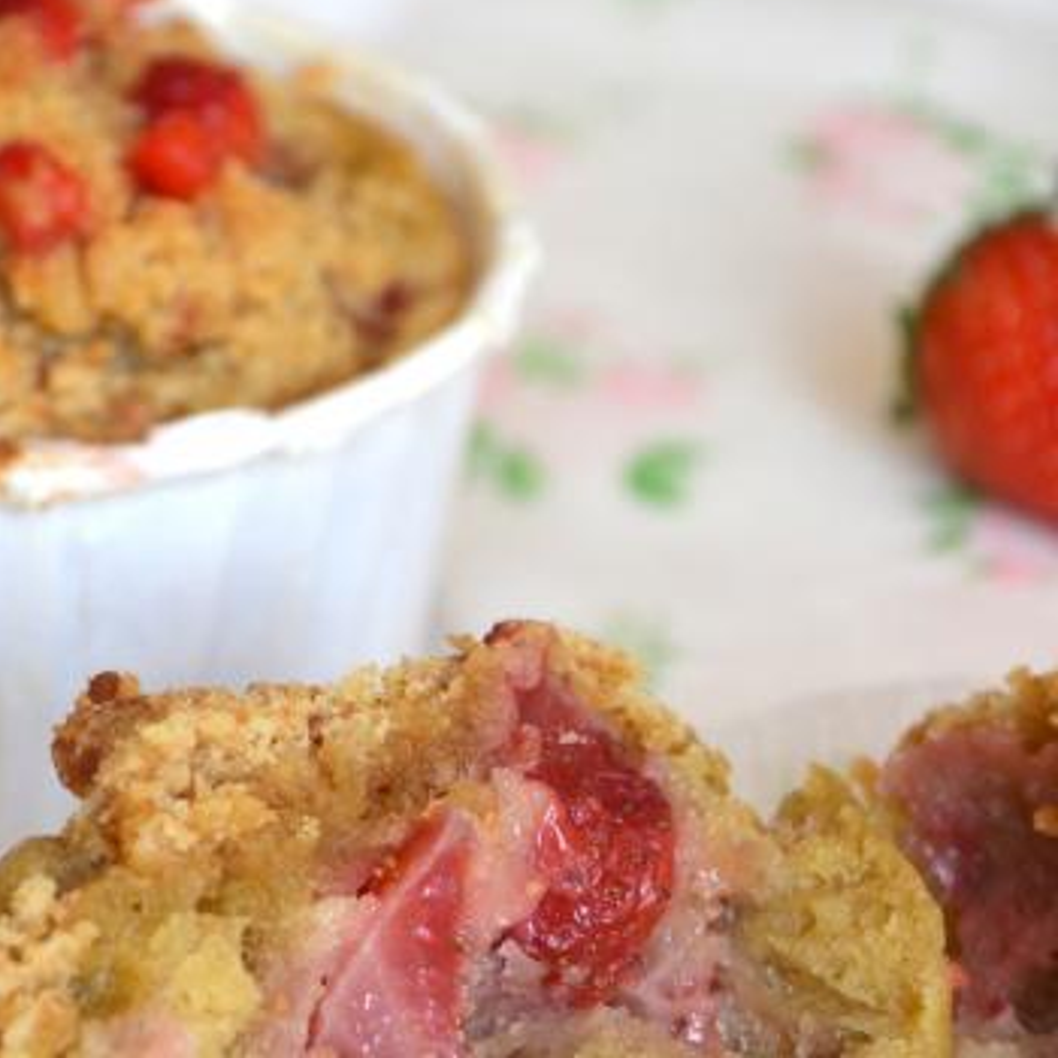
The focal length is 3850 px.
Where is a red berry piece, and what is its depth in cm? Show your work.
Location: (593, 853)
Opposite edges: (572, 705), (603, 1002)
Span in pixels = √((603 − 572)² + (1002 − 705)²) = 299 px
Real span ≈ 1.6 cm
Depth = focal length × real span ÷ span in pixels = 3850 × 1.6 ÷ 299 = 20.6 cm
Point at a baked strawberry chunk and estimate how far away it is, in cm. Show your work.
Location: (989, 863)
Opposite edges: (962, 723), (1041, 1050)
Span in pixels = √((1041 − 962)² + (1050 − 723)²) = 336 px
Real span ≈ 1.9 cm
Depth = focal length × real span ÷ span in pixels = 3850 × 1.9 ÷ 336 = 21.8 cm
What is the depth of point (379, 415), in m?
0.250
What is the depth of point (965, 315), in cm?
29.8
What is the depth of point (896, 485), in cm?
30.9
